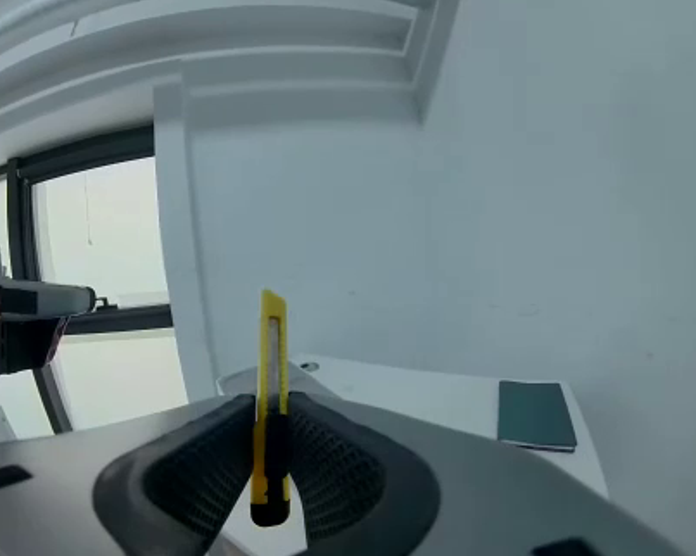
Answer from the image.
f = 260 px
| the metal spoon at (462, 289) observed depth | not in view |
| lens-to-surface at (365, 373) distance | 752 millimetres |
| estimated depth of the surface at (360, 90) | 930 millimetres |
| yellow utility knife position in the image | (270, 398) |
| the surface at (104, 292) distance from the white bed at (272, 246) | can't see any white bed |
